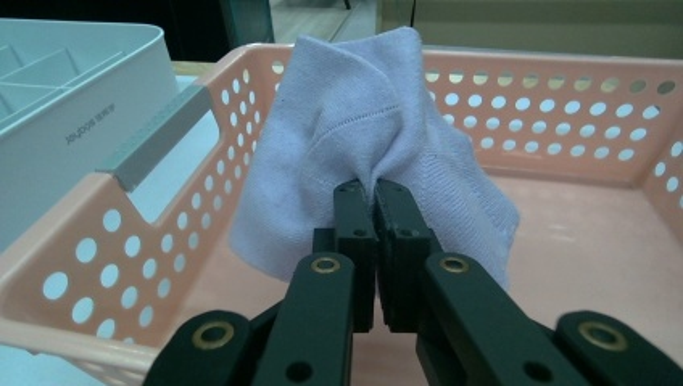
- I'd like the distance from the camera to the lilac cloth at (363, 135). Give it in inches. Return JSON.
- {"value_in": 4.1}
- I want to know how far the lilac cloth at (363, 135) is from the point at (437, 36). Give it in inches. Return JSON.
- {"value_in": 56.9}
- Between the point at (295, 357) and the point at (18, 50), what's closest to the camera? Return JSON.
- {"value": "point at (295, 357)"}
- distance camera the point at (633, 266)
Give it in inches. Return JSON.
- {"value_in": 7.5}
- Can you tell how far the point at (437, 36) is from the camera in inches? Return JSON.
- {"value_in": 53.8}
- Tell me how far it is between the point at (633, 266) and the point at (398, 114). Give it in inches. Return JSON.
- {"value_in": 7.0}
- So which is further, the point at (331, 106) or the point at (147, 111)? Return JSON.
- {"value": "point at (147, 111)"}
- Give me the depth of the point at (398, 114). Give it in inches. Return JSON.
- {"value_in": 4.3}
